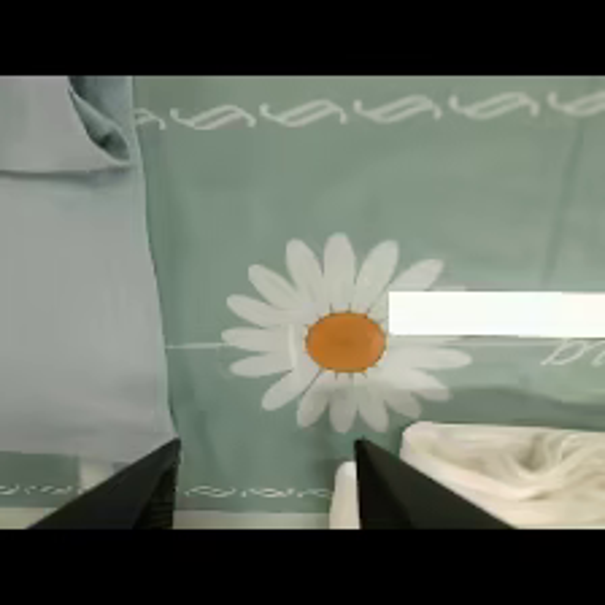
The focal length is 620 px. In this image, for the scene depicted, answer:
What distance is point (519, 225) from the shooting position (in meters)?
0.27

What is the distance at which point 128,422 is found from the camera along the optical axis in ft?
1.18

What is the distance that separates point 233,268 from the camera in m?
0.29

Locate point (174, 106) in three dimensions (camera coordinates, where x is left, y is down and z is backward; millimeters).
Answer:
(35, -91, -245)

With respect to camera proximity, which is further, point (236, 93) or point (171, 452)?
point (236, 93)

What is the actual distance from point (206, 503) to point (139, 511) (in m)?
0.26

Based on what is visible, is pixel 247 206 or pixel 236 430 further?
pixel 236 430

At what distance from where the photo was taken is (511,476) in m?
0.34

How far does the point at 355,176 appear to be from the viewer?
25.8 centimetres

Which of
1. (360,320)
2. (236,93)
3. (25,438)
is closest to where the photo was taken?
(236,93)

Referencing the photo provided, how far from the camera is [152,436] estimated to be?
0.36 m

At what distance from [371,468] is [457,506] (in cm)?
3.6

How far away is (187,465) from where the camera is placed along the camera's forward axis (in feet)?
1.24

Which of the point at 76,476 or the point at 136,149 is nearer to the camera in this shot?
the point at 136,149

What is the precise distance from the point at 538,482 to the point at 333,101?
0.780 feet

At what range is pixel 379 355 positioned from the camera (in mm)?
312

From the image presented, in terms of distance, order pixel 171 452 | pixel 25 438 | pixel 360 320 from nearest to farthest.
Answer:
pixel 171 452 < pixel 360 320 < pixel 25 438

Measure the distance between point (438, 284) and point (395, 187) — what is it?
0.174ft

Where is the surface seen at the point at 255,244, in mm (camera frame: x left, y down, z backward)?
(3, -42, -280)

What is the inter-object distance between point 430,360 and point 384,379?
0.083 ft

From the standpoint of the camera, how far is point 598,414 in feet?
1.06

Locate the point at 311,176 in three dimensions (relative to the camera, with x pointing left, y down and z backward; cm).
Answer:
(-2.1, -6.7, -25.9)

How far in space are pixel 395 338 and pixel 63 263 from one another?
0.539 feet
